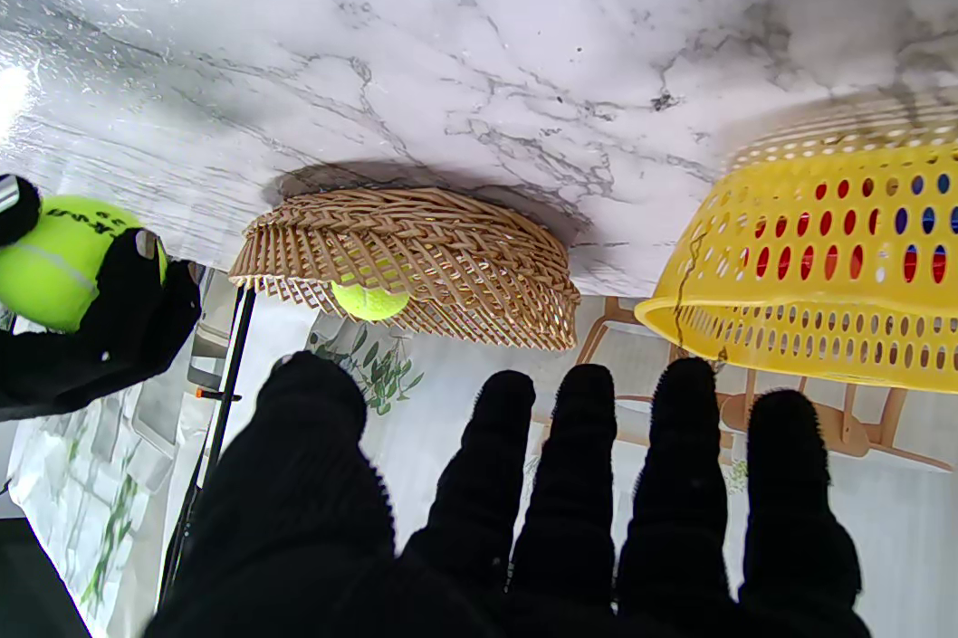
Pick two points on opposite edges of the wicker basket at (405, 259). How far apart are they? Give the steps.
Actual size ≈ 24.3 cm
Opposite edges: (246, 229), (574, 284)
Apparent size = √((574 - 246)² + (284 - 229)²) = 333 px
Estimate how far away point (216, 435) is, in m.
1.059
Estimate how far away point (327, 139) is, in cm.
27.0
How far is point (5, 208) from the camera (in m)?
0.190
